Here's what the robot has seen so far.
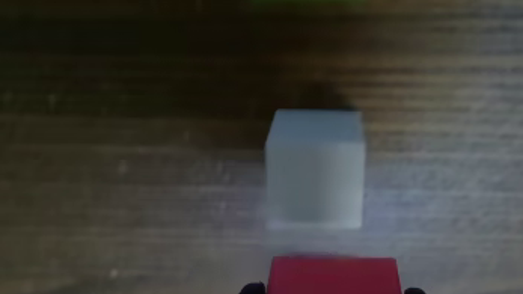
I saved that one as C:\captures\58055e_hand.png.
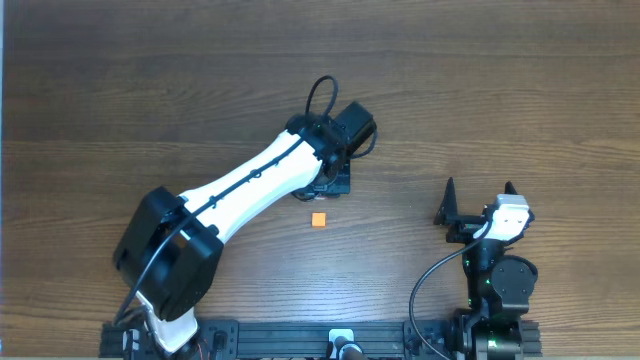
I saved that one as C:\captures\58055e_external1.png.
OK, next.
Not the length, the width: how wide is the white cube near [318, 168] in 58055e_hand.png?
2.7 cm.
